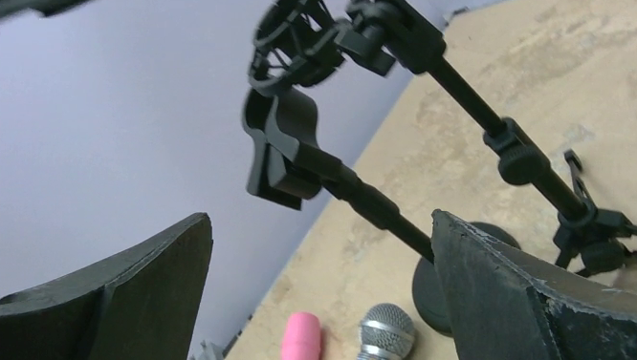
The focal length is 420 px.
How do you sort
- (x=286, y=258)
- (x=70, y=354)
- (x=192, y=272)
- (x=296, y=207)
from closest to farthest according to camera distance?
1. (x=70, y=354)
2. (x=192, y=272)
3. (x=296, y=207)
4. (x=286, y=258)

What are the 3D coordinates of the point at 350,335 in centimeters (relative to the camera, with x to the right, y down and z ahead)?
(3.5, 17.2, 46.1)

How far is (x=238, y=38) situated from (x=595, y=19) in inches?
19.06

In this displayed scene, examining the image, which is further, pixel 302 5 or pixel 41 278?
pixel 41 278

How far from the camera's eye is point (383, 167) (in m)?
0.617

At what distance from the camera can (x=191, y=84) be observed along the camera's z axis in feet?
2.103

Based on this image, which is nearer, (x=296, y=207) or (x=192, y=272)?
(x=192, y=272)

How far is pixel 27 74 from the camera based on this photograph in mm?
558

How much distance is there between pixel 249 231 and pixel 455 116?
381 millimetres

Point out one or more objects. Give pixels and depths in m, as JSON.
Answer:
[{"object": "shock mount", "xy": [306, 28], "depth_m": 0.231}, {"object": "clip", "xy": [282, 142], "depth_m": 0.260}]

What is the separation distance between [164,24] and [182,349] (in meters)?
0.605

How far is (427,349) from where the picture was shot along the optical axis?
372 millimetres

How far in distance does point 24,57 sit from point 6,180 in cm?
16.9

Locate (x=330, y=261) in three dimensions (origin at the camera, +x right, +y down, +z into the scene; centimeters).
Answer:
(1.7, 11.2, 57.8)

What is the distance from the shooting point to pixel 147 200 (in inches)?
25.22

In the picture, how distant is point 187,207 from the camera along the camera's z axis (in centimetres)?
66.5

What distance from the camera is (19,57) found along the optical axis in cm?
55.3

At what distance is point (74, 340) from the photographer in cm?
6.9
